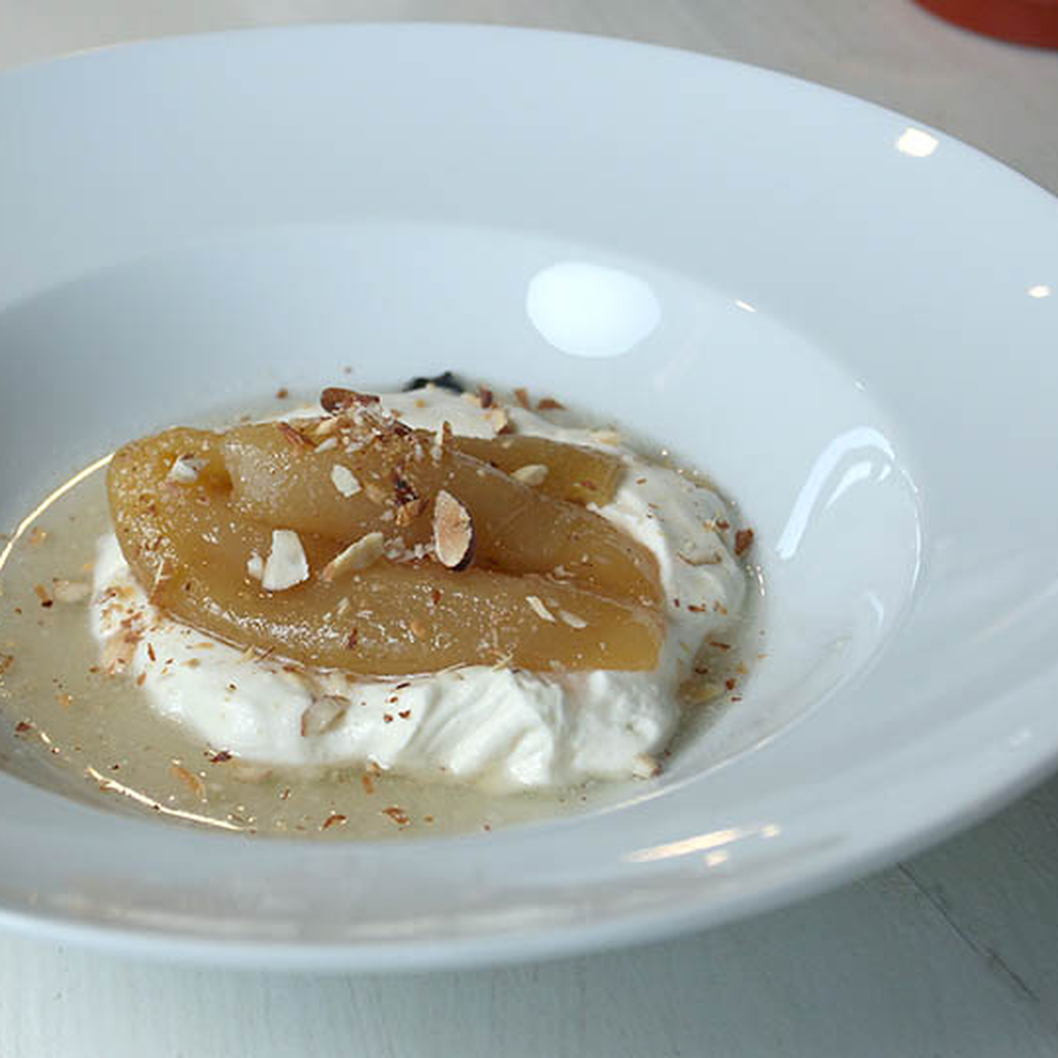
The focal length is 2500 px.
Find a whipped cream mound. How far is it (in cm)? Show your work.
Pixel: (451, 700)
Edge pixels: (110, 671), (739, 612)
Size in pixels = √((739 − 110)² + (671 − 612)²) = 632 px
Actual size ≈ 9.8 cm
Distance from the camera = focal length × actual size / size in pixels = 2500 × 9.8 / 632 = 38.8 cm
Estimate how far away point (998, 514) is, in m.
0.367
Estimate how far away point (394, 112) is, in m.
0.471
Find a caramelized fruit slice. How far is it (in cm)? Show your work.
Pixel: (351, 606)
Edge pixels: (112, 516), (653, 665)
Size in pixels = √((653 − 112)² + (665 − 516)²) = 561 px
Actual size ≈ 8.9 cm
Distance from the camera = focal length × actual size / size in pixels = 2500 × 8.9 / 561 = 39.7 cm
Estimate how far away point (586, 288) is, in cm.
45.6
